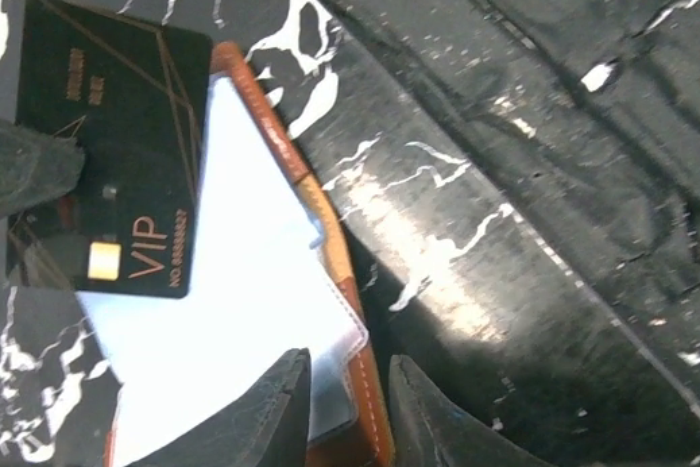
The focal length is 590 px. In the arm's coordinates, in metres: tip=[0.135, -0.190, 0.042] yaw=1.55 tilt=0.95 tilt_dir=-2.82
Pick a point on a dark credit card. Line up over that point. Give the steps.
Dark credit card: pixel (115, 69)
Spot straight below the gripper: (369, 361)
Gap right in the image ~ -0.075 m
Gap up in the image ~ 0.086 m
Image right, in the arm's axes = (cos(yaw), sin(yaw)) = (cos(1.55), sin(1.55)) = (0.021, 1.000)
Image up, in the arm's axes = (-sin(yaw), cos(yaw)) = (-1.000, 0.021)
Move = gap right * image right + gap up * image up = -0.075 * (0.021, 1.000) + 0.086 * (-1.000, 0.021) = (-0.088, -0.073) m
New position = tip + move = (0.135, -0.190) + (-0.088, -0.073) = (0.047, -0.263) m
Length of the move = sqrt((-0.088)**2 + (-0.073)**2) = 0.114 m
Lined up to begin with (within 0.02 m)? 0.114 >= 0.02, so no
